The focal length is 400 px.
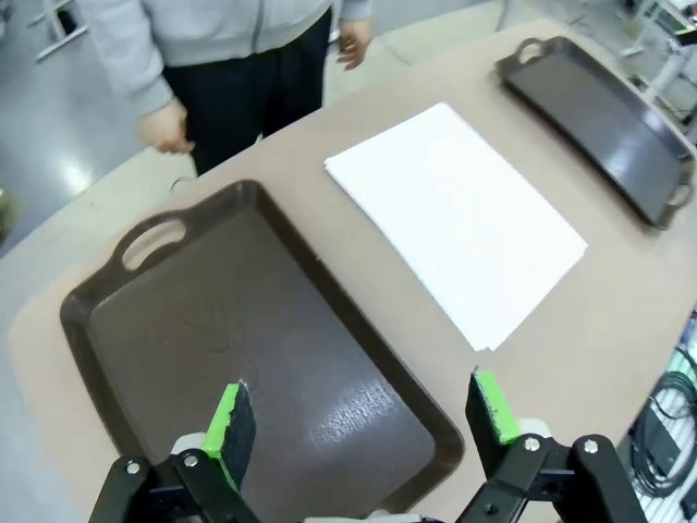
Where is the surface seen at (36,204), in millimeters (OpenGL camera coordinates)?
(-1444, 286, -1413)

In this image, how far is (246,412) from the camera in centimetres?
13.1

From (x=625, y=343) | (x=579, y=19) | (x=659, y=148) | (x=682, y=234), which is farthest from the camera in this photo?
(x=579, y=19)

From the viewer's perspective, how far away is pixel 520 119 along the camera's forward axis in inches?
21.57

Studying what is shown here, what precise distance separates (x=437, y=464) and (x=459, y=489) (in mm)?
43

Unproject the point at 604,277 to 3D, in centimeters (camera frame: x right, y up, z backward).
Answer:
(34.8, -1.6, -45.1)

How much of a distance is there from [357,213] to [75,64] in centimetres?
244.8

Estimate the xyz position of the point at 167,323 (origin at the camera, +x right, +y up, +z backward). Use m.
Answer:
(-0.194, -0.062, -0.394)

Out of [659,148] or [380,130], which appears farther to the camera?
[659,148]

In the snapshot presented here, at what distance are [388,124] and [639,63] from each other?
316.8cm

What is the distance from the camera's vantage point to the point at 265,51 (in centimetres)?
58.0

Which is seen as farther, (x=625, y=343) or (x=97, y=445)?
(x=625, y=343)

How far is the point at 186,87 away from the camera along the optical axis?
1.926 feet

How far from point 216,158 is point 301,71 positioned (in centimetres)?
24.8

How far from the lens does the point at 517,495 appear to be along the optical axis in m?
0.073

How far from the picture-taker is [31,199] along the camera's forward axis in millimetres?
1419

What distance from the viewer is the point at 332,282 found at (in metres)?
0.399

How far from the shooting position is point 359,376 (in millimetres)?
386

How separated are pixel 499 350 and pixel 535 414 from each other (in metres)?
0.086

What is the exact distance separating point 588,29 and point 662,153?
2.723 metres

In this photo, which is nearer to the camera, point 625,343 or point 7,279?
point 625,343

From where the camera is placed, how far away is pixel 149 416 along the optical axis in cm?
35.4

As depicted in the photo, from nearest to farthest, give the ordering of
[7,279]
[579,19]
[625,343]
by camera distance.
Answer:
[625,343], [7,279], [579,19]
